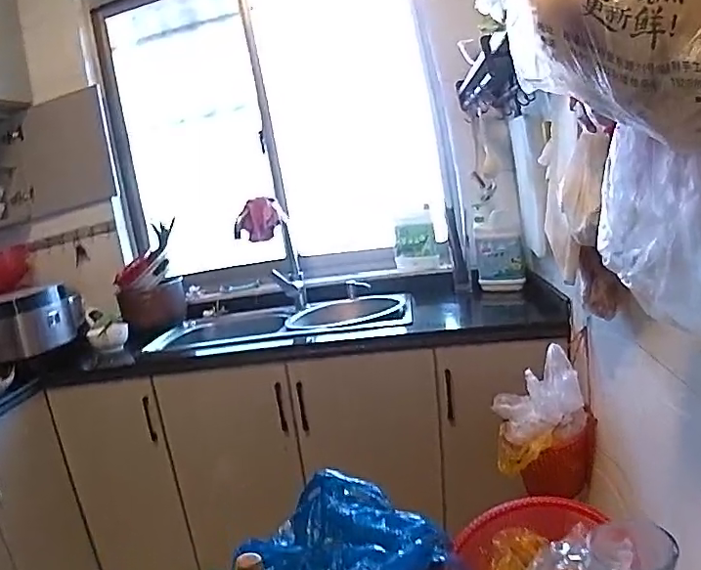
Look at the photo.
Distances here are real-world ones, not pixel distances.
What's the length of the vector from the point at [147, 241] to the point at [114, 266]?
0.16 metres or so.
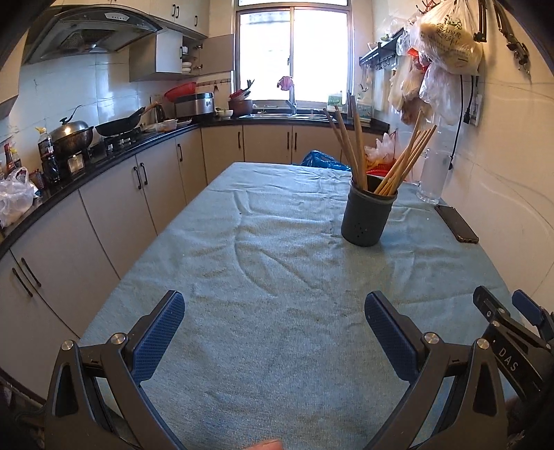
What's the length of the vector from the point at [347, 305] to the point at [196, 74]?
2.32 metres or so.
